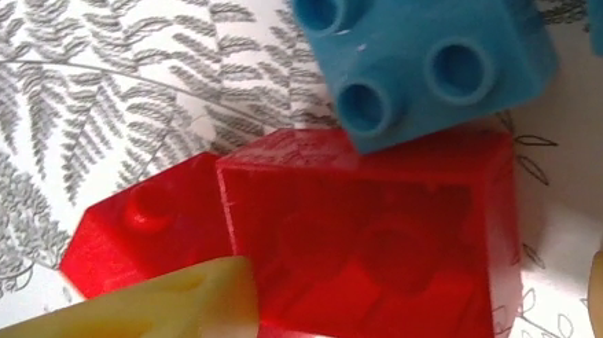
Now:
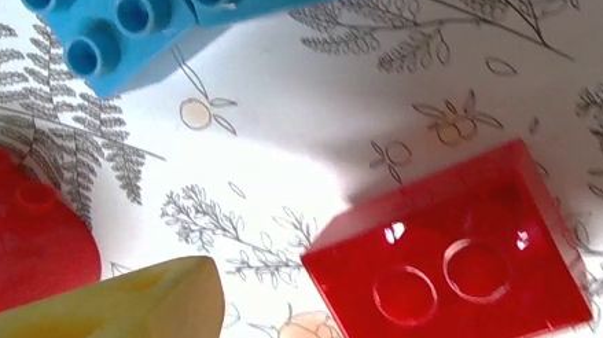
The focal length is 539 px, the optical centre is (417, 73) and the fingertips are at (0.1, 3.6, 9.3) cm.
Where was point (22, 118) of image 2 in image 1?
[249, 123]
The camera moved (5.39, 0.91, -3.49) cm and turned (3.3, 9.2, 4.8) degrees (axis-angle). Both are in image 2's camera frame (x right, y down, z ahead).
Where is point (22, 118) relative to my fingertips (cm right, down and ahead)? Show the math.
Match in image 1: (249, 123)
Lens distortion: small
With the camera's turn undone = (249, 123) rotated by (-3.3, -9.2, -4.8) degrees = (153, 178)
Shift in x = 153 - 22 = 131 px
Pixels from centre = 153 - 417 = -264 px
Depth = (focal length * move right - pixels from centre * move ahead) / shift = (539 * 5.39 - (-264) * (-3.49)) / 131 = (2905.21 - 921.36) / 131 = 1983.85 / 131 = 15.1 cm
Right of the camera ~ -11.2 cm
Down from the camera ~ 1.3 cm
Offset = (right, down, depth) - fingertips = (-11.2, 1.3, 15.1) - (0.1, 3.6, 9.3) = (-11.3, -2.3, 5.8) cm
Between the fingers? no
